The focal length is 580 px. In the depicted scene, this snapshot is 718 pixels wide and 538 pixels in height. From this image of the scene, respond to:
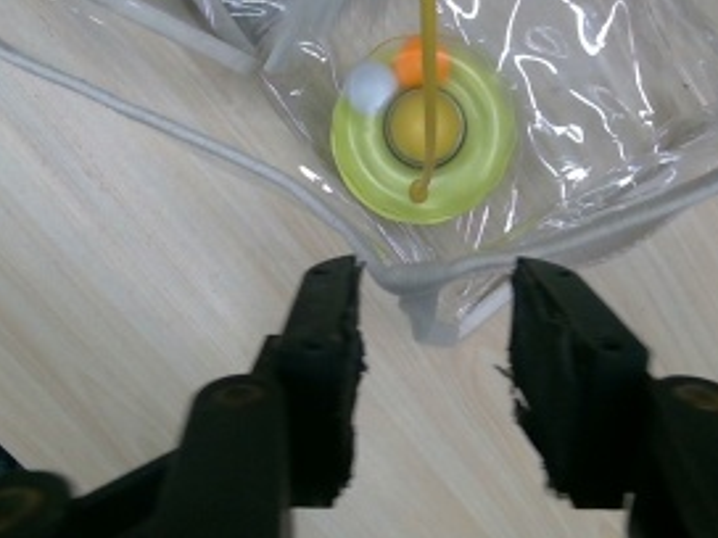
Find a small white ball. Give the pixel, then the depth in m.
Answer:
(370, 85), 0.267 m

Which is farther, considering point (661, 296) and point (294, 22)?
point (661, 296)

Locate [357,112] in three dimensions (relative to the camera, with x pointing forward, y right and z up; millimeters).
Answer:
(269, 0, 73)

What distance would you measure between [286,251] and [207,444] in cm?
26.4

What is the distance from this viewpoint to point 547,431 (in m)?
0.085

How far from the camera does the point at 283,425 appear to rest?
67mm

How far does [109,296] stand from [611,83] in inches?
11.98

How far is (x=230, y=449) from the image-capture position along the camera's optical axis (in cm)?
6.3

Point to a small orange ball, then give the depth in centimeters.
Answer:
(423, 61), 26.1 centimeters

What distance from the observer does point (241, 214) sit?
320 millimetres

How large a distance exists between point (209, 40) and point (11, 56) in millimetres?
112

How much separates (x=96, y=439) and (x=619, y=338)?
0.340 meters

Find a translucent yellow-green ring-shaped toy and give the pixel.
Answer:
(423, 133)

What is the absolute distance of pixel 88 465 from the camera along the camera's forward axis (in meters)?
0.347

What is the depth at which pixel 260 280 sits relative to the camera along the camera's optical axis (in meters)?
0.328

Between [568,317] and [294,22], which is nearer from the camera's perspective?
[568,317]

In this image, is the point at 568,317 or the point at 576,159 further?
the point at 576,159

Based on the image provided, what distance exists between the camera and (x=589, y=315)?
0.083 meters

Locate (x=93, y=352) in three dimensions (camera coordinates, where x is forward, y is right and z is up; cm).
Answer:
(33.2, -15.0, -4.7)

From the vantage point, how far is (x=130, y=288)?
1.068 feet
